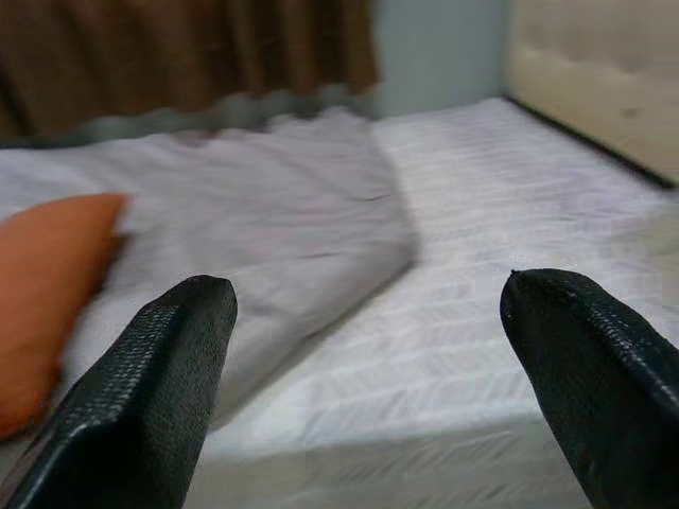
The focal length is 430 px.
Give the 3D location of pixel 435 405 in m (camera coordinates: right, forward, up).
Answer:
(0.095, 0.441, -0.156)

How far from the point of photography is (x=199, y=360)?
0.256ft

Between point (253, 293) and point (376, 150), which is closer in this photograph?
point (253, 293)

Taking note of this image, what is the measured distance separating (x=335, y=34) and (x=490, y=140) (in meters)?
0.438

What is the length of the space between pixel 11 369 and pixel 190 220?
1.515ft

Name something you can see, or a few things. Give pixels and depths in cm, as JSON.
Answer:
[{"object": "crumpled grey blanket", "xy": [264, 228], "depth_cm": 75.5}]

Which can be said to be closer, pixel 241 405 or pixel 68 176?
pixel 241 405

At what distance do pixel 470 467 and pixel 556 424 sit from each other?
1.427 ft

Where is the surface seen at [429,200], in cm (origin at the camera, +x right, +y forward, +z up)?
(15.6, 77.8, 9.6)

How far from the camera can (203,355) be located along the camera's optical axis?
3.13 inches

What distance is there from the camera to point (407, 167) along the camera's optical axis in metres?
0.901

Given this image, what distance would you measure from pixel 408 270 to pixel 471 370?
185 mm

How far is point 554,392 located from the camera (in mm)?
79

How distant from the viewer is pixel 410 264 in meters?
0.618

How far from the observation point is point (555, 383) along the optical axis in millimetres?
79

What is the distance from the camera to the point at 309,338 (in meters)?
0.504

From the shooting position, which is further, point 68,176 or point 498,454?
point 68,176

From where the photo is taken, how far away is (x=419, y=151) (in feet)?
3.137
